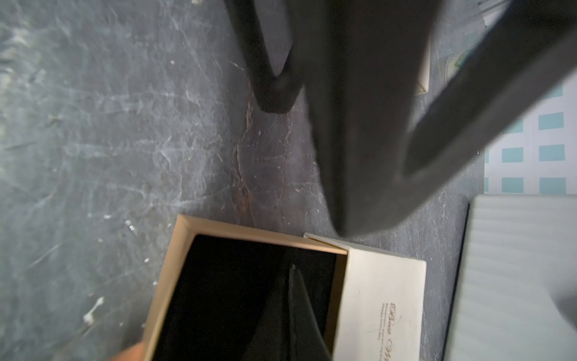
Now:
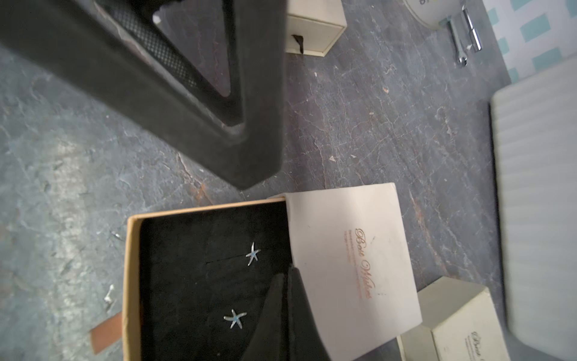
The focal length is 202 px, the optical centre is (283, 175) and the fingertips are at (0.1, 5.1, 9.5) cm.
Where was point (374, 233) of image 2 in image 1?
[402, 311]
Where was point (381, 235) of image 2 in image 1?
[406, 314]
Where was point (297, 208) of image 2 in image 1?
[353, 266]
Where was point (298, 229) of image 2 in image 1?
[350, 291]
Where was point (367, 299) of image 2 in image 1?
out of view
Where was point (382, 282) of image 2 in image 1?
out of view
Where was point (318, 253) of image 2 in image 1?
[359, 323]
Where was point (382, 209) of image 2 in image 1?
[413, 287]
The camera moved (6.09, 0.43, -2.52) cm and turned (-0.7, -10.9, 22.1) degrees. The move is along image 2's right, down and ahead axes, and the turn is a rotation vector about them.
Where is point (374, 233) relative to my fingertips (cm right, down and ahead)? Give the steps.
Same point in image 1: (402, 311)
Lens distortion: small
Corrected for the turn = (402, 311) rotated by (0.7, 10.9, -22.1) degrees = (512, 259)
Disparity in x = 512 - 374 = 138 px
Pixels from centre = 512 - 283 = 229 px
Depth = (focal length * move right - pixels from centre * move ahead) / disparity = (202 * 6.09 - 229 * (-2.52)) / 138 = (1230.18 - (-577.08)) / 138 = 1807.26 / 138 = 13.1 cm
Right of the camera: about 5.9 cm
Down from the camera: about 3.5 cm
From the fingertips = (right, down, depth) - fingertips = (5.9, 3.5, 13.1) - (0.1, 5.1, 9.5) = (5.8, -1.6, 3.6) cm
Would closing now pinch that exact spot? no
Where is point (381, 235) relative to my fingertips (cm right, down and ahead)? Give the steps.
Same point in image 1: (406, 314)
Lens distortion: small
Corrected for the turn = (406, 314) rotated by (0.7, 10.9, -22.1) degrees = (519, 261)
Disparity in x = 519 - 381 = 138 px
Pixels from centre = 519 - 283 = 236 px
Depth = (focal length * move right - pixels from centre * move ahead) / disparity = (202 * 6.09 - 236 * (-2.52)) / 138 = (1230.18 - (-594.72)) / 138 = 1824.9 / 138 = 13.2 cm
Right of the camera: about 6.4 cm
Down from the camera: about 3.7 cm
From the fingertips = (right, down, depth) - fingertips = (6.4, 3.7, 13.2) - (0.1, 5.1, 9.5) = (6.3, -1.4, 3.7) cm
Would closing now pinch that exact spot? no
